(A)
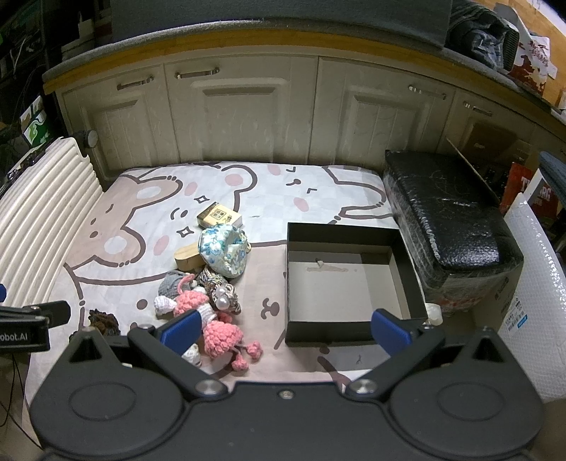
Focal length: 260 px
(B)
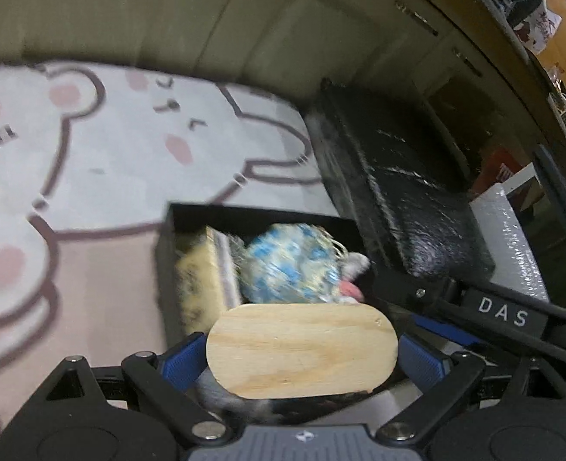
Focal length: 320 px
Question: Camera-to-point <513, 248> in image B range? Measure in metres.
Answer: Roughly 0.442 m.

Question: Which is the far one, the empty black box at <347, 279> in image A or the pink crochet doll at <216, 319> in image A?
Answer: The farther one is the empty black box.

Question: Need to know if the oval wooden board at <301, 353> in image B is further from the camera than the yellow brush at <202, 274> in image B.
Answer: no

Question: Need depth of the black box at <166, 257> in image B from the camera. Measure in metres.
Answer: That's 0.232 m.

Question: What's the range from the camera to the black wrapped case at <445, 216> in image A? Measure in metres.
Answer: Approximately 0.455 m.

